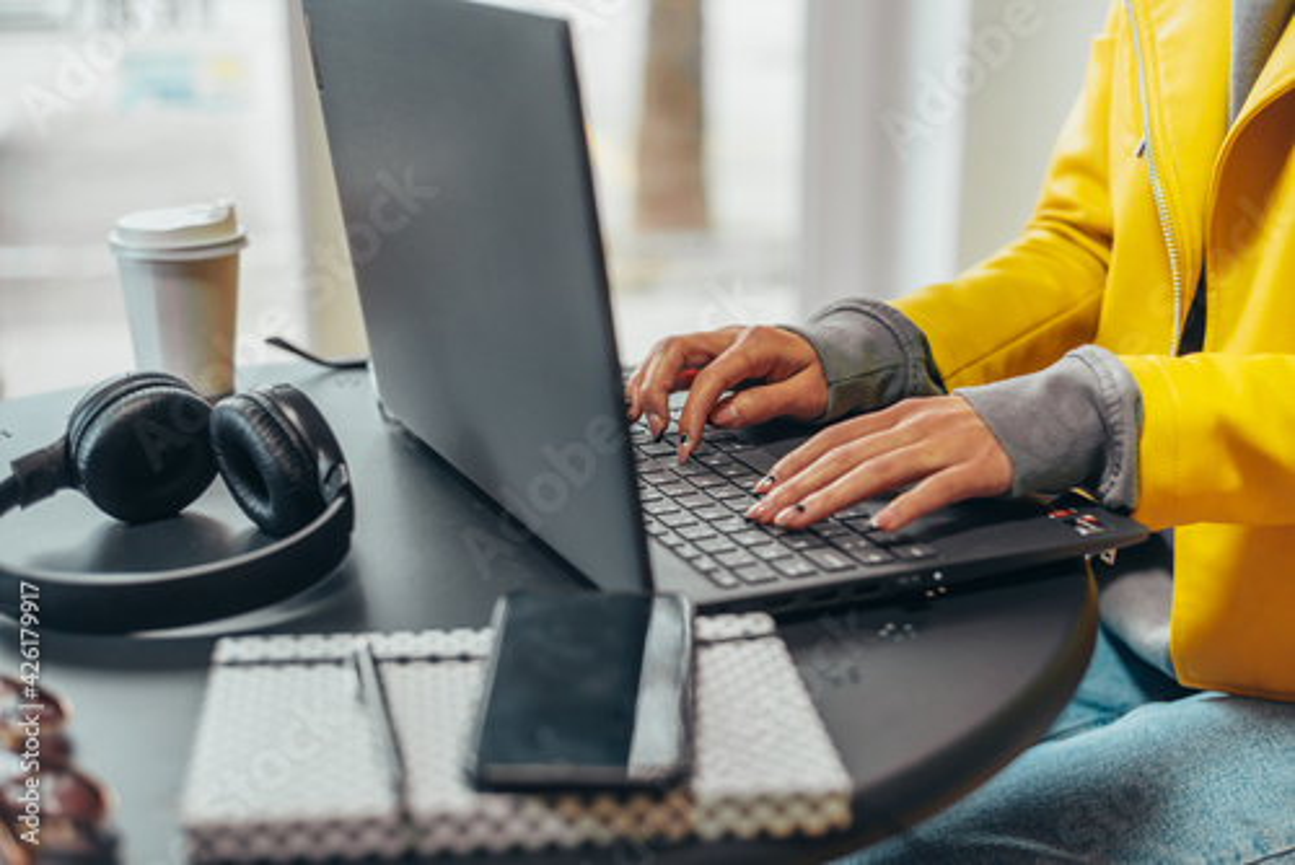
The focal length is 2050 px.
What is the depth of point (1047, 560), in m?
0.95
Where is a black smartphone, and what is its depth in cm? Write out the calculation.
Pixel: (586, 692)
Opposite edges: (470, 749), (690, 643)
Size in pixels = √((690 - 470)² + (749 - 643)²) = 244 px
Physical size ≈ 9.4 cm
Distance from the camera = focal length × physical size / size in pixels = 2050 × 9.4 / 244 = 79.0 cm
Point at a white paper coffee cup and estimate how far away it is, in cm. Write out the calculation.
Pixel: (182, 291)
Opposite edges: (172, 208), (203, 394)
Size in pixels = √((203 - 172)² + (394 - 208)²) = 189 px
Physical size ≈ 11.2 cm
Distance from the camera = focal length × physical size / size in pixels = 2050 × 11.2 / 189 = 121.5 cm
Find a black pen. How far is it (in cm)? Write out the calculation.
Pixel: (379, 716)
Opposite edges: (358, 638), (405, 811)
Size in pixels = √((405 - 358)² + (811 - 638)²) = 179 px
Physical size ≈ 7.1 cm
Distance from the camera = focal length × physical size / size in pixels = 2050 × 7.1 / 179 = 81.3 cm
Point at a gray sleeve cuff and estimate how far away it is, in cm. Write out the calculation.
Pixel: (1068, 426)
Opposite edges: (959, 389), (1135, 451)
Size in pixels = √((1135 - 959)² + (451 - 389)²) = 187 px
Physical size ≈ 9.1 cm
Distance from the camera = focal length × physical size / size in pixels = 2050 × 9.1 / 187 = 99.8 cm
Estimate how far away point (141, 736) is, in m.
0.83
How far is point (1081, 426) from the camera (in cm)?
99.2
